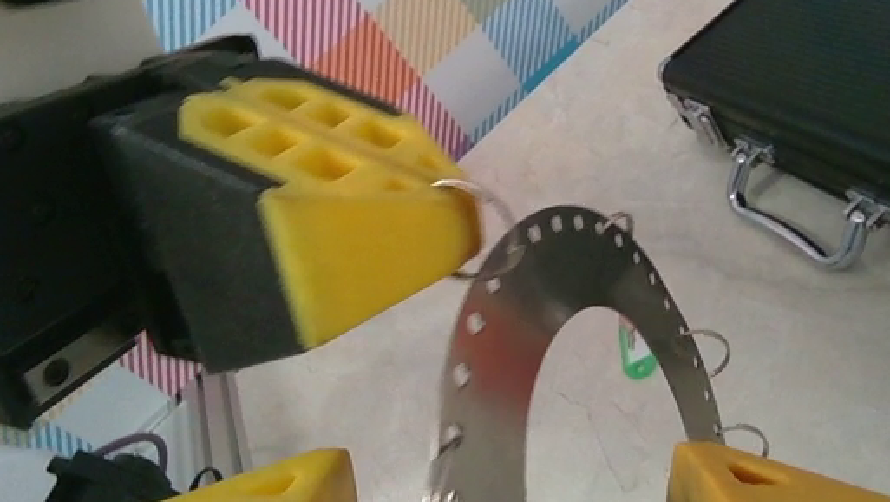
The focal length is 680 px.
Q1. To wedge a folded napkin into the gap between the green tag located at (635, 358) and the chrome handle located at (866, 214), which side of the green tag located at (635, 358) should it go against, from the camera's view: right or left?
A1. right

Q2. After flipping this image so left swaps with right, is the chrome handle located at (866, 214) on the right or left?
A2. left

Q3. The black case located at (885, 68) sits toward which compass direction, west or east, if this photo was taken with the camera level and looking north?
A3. east

